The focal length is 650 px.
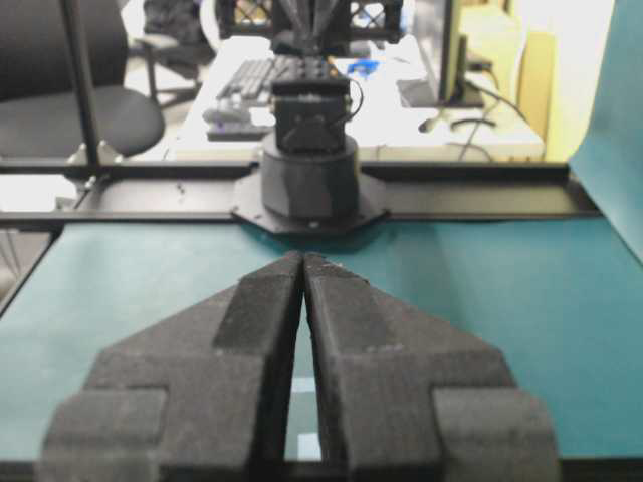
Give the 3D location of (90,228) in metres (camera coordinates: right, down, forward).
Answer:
(-0.206, -0.020, 0.595)

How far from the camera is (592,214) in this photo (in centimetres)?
63.5

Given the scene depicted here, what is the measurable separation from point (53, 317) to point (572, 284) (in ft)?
1.327

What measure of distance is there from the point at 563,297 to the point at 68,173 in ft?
1.737

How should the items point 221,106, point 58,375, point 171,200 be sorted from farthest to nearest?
point 221,106 → point 171,200 → point 58,375

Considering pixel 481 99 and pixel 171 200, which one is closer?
pixel 171 200

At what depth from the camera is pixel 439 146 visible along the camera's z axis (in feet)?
3.105

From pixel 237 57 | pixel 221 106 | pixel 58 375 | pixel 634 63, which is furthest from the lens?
pixel 237 57

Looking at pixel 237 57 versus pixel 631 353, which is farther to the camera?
pixel 237 57

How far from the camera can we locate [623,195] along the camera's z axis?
0.579 metres

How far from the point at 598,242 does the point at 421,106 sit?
1.808ft

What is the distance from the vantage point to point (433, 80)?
1108mm

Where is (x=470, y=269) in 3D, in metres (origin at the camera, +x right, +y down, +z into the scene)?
(0.127, 0.016, 0.540)

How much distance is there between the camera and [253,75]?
3.913 ft

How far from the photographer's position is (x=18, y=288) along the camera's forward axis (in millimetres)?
512

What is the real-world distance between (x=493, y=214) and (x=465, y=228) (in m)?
0.040

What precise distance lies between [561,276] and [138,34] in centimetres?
286.5

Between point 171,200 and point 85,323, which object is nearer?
point 85,323

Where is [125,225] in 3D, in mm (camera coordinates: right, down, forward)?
(-177, -23, 601)

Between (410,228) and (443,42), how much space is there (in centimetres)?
55.7

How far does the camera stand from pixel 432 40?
109.6cm

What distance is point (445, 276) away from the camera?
20.80 inches

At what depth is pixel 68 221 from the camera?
0.605 m
